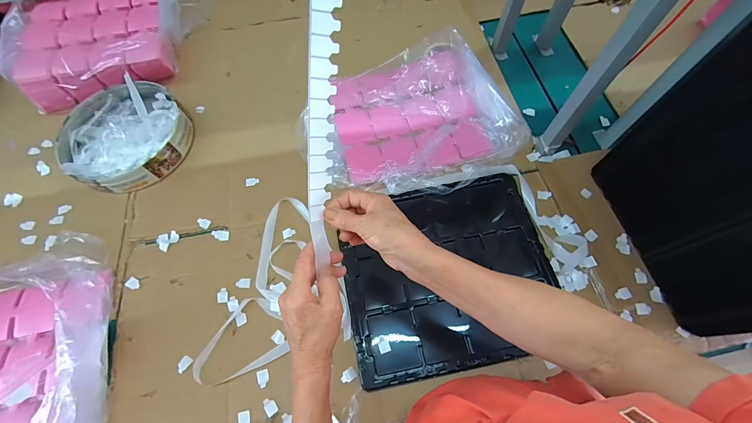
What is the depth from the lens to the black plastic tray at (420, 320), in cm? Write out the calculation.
Edges: (348, 310), (552, 265)
Physical span across the view ≈ 37.8 cm
Span in the image = √((552 - 348)² + (310 - 265)²) = 209 px
Focal length ≈ 330 px
Distance = focal length × physical span / span in the image = 330 × 37.8 / 209 = 59.7 cm
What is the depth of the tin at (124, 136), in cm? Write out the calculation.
Edges: (56, 137), (194, 137)
Physical span across the view ≈ 30.8 cm
Span in the image = 194 - 56 = 138 px
Distance = focal length × physical span / span in the image = 330 × 30.8 / 138 = 73.7 cm
